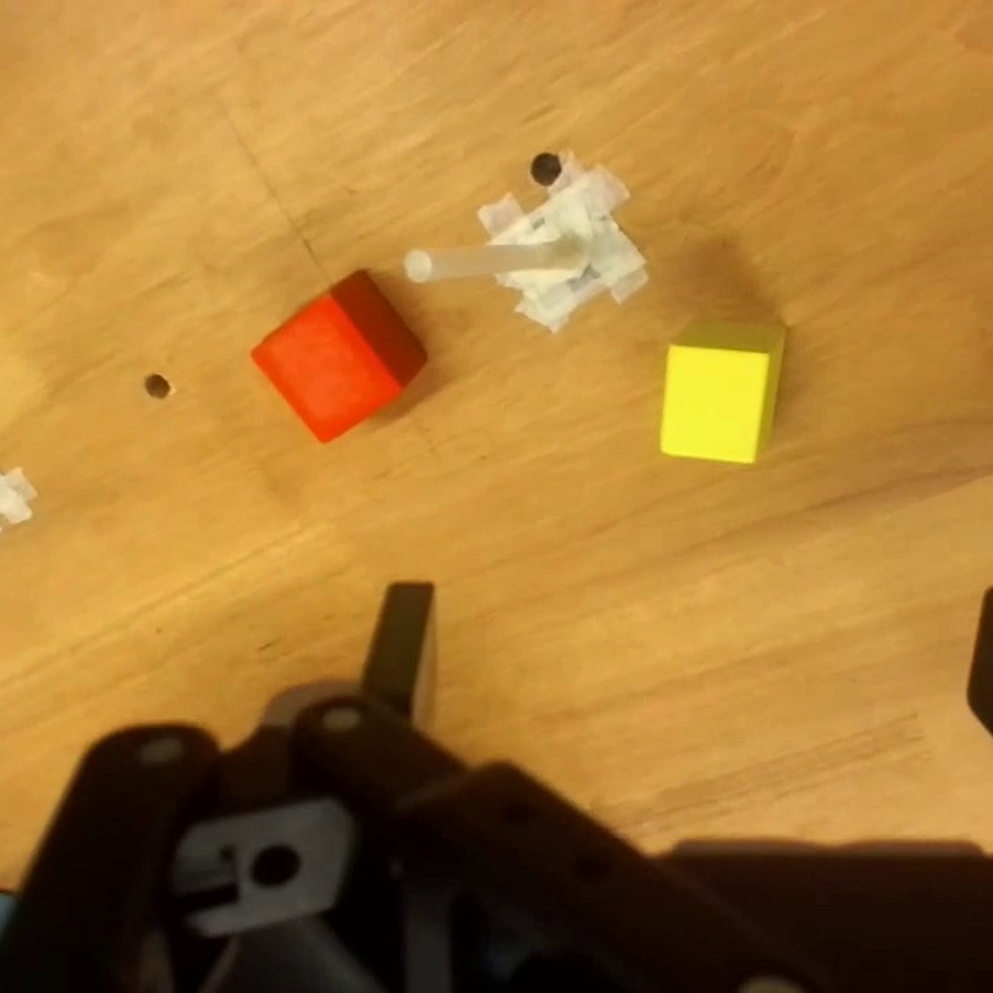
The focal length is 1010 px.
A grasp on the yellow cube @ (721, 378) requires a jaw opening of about 3.1cm.
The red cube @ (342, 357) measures 4.5cm across.
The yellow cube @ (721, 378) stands 3.2cm high.
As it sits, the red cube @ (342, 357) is 2.9cm tall.
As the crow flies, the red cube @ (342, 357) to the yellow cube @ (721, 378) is 11.4cm.
